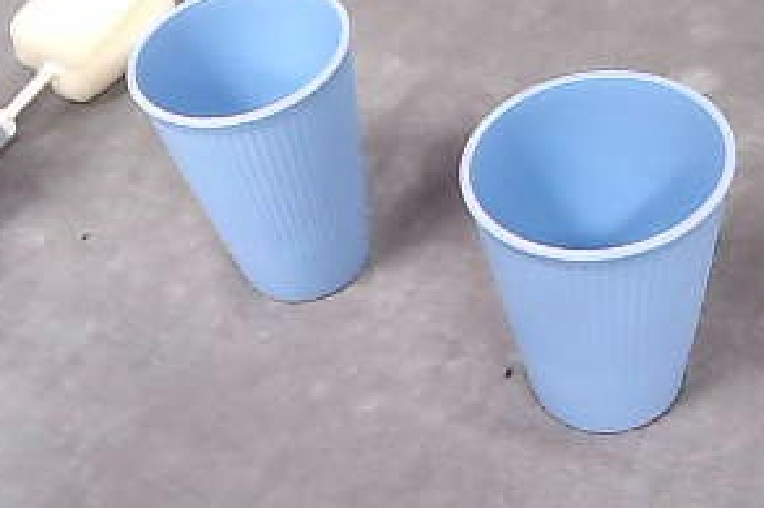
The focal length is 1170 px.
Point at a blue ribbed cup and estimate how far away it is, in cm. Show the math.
Location: (241, 79)
Opposite edges: (170, 152), (359, 132)
Size in the image = √((359 − 170)² + (152 − 132)²) = 190 px
Physical size ≈ 7.0 cm
Distance = focal length × physical size ÷ size in the image = 1170 × 7.0 ÷ 190 = 43.1 cm
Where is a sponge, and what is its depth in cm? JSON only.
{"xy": [79, 27], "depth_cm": 57.0}
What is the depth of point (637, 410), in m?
0.410
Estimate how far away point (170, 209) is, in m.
0.540
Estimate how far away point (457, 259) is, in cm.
48.9
